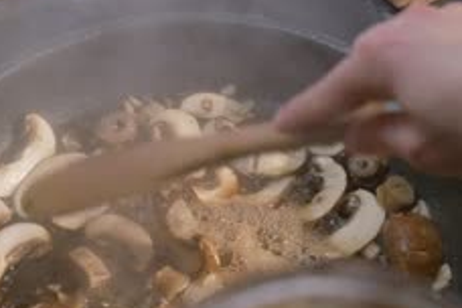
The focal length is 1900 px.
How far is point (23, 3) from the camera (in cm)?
107.5
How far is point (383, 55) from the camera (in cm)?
75.9
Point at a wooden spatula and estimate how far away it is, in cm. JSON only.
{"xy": [169, 165], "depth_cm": 83.2}
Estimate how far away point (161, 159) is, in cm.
83.3
